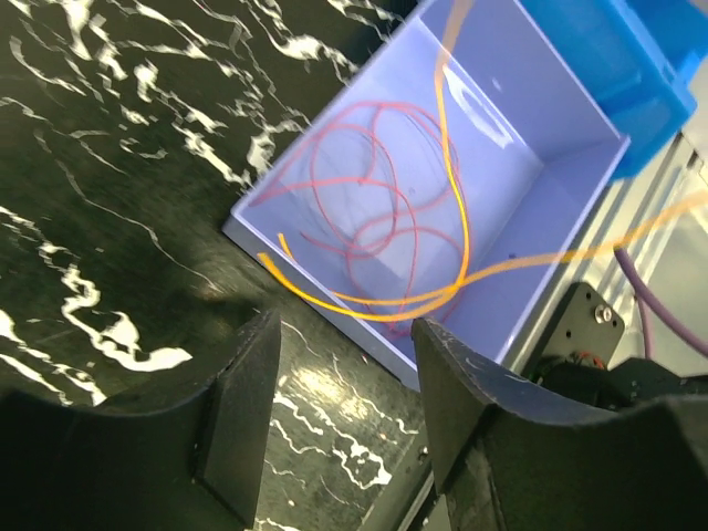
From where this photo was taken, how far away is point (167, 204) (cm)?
around 25.6 cm
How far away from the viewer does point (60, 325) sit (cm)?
around 23.3 cm
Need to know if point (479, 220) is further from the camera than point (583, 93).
yes
